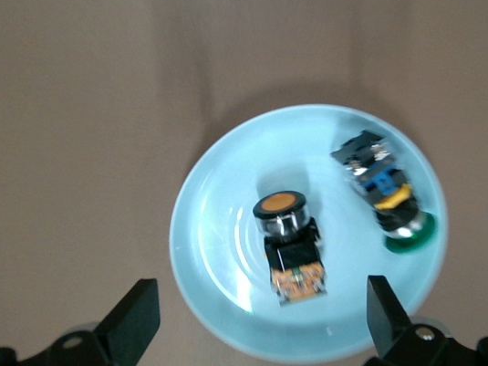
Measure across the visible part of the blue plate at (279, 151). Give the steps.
Real size ~ 18.5 cm
Edge pixels: (199, 318), (416, 147)
Size in pixels = sqrt((416 - 199)**2 + (318 - 147)**2) = 276 px
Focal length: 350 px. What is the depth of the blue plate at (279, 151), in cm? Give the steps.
Depth = focal length * real size / size in pixels = 350 * 18.5 / 276 = 23.5 cm
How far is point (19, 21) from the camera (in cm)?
20.8
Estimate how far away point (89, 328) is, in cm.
25.3
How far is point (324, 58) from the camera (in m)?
0.229
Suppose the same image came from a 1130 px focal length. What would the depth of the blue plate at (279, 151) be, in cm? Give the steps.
Depth = focal length * real size / size in pixels = 1130 * 18.5 / 276 = 75.7 cm
